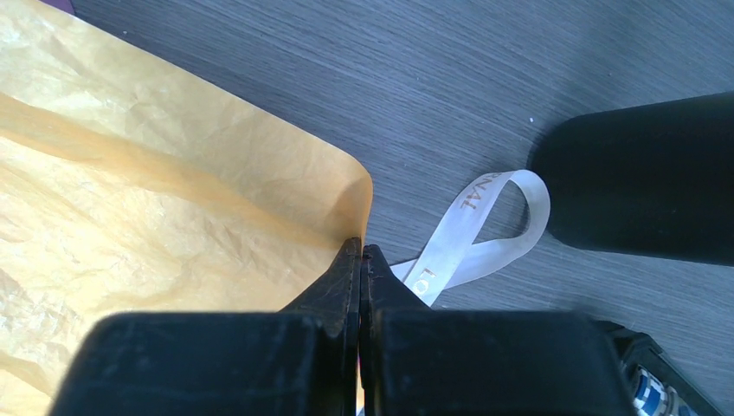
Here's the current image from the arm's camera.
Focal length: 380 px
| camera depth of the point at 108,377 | 31 millimeters. |
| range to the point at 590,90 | 289 millimeters. |
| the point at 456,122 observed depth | 252 millimeters. |
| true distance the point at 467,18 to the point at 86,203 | 248 millimeters. |
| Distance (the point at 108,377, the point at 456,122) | 246 millimeters. |
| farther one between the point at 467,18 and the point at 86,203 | The point at 467,18. |
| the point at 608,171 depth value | 213 millimeters. |
